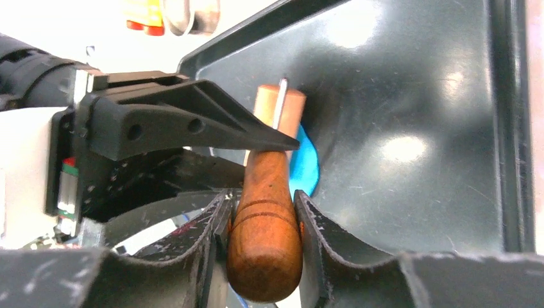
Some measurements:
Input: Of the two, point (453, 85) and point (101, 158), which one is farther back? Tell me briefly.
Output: Point (453, 85), it's more distant.
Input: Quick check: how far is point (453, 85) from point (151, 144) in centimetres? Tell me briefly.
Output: ~17.9 centimeters
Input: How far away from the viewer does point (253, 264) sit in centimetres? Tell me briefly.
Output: Maybe 9.3 centimeters.
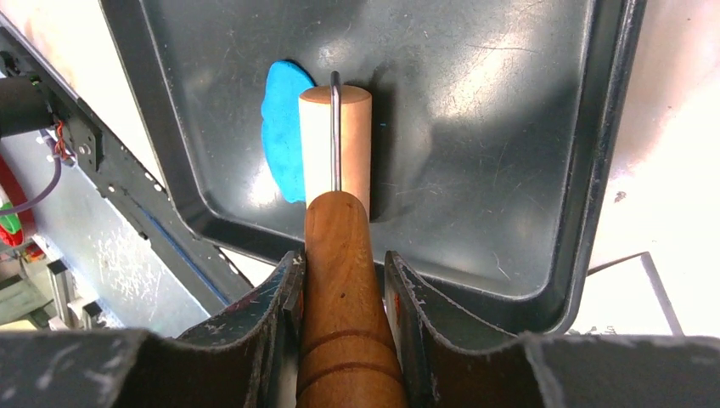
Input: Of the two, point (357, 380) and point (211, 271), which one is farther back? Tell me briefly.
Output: Point (211, 271), it's more distant.
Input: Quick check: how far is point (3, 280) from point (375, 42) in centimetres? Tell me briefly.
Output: ~681.7 centimeters
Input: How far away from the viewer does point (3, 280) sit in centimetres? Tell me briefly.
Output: Maybe 489.8 centimeters.
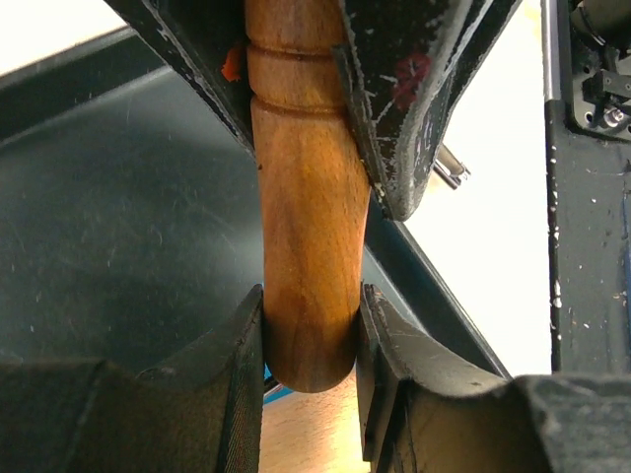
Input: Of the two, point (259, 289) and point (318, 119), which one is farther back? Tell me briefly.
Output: Point (259, 289), it's more distant.
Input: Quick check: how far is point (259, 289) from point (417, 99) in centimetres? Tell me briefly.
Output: ~9.0 centimeters
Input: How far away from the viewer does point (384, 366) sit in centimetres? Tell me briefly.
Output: Maybe 9.3 centimeters.
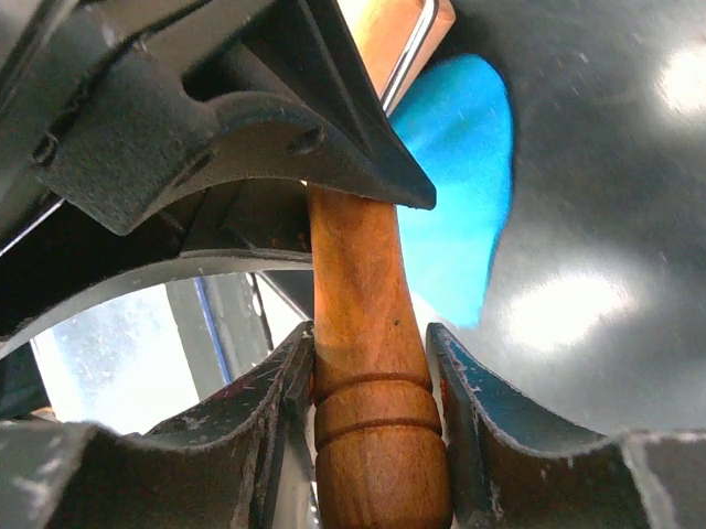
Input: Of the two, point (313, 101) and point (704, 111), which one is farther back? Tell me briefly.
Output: Point (704, 111), it's more distant.
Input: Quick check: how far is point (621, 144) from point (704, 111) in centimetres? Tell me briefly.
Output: ~2.6 centimeters
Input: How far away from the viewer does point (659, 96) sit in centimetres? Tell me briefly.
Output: Maybe 14.9 centimeters.
